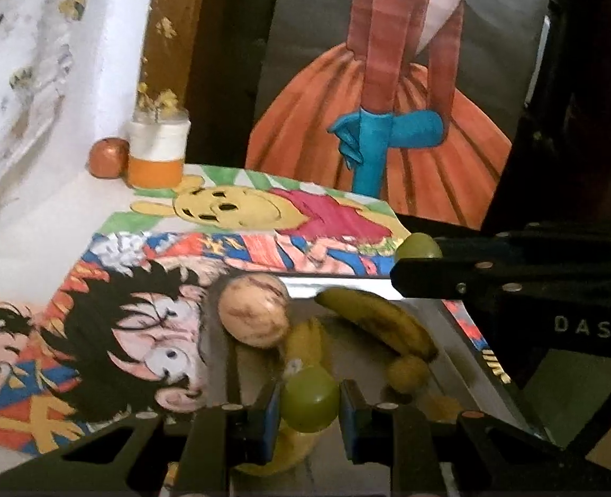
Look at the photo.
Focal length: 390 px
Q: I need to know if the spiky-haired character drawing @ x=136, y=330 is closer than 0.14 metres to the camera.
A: nope
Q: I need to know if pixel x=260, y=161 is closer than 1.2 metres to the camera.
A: yep
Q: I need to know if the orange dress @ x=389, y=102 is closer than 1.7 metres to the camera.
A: yep
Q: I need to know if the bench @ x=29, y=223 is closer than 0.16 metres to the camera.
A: nope
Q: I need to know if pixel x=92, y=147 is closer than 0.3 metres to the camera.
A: nope
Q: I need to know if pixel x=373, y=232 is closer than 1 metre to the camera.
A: yep
